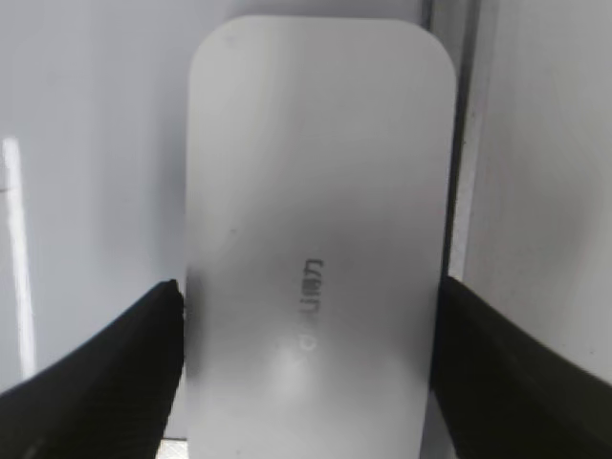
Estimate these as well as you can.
Q1. Side offset from my fingertips to the eraser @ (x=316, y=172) (inches)? Answer in a sentence.
A1. Lining my fingers up with the eraser takes a sideways move of 0.1 inches right.

